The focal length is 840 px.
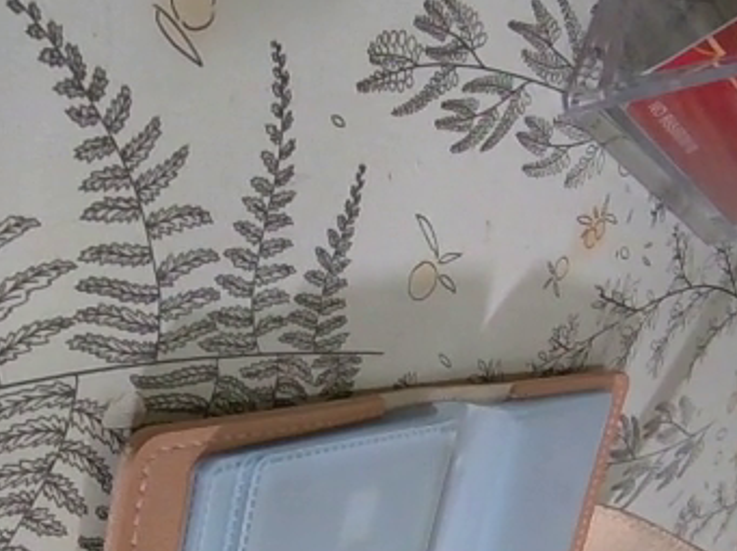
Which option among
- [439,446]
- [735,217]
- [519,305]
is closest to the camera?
[439,446]

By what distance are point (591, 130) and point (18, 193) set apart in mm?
138

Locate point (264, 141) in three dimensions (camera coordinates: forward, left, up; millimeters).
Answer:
(128, 16, 20)

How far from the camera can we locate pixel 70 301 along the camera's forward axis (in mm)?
109

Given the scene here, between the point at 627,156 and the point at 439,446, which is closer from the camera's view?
the point at 439,446

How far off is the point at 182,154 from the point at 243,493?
0.05 m

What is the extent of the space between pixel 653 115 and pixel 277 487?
11.8cm

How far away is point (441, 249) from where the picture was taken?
6.65 inches

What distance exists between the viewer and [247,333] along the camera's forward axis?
5.31 inches

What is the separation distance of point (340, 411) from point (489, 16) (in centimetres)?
7.7

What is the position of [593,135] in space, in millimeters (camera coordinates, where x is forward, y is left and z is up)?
(202, -50, 31)

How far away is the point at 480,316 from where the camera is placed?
18.5cm

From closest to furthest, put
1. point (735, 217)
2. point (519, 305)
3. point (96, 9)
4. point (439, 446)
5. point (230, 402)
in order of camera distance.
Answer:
point (96, 9) < point (230, 402) < point (439, 446) < point (519, 305) < point (735, 217)

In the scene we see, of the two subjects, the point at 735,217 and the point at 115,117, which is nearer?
the point at 115,117

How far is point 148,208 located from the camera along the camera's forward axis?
11.5 cm

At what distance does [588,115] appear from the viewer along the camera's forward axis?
0.20m

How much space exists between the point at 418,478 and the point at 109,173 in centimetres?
8.7

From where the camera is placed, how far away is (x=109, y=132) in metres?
0.11

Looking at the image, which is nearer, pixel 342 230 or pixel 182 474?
pixel 182 474

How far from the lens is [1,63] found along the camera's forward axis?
0.312 feet

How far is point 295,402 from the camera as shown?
147mm

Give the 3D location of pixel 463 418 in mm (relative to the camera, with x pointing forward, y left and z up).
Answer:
(173, -19, -29)

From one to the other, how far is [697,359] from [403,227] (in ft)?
0.55
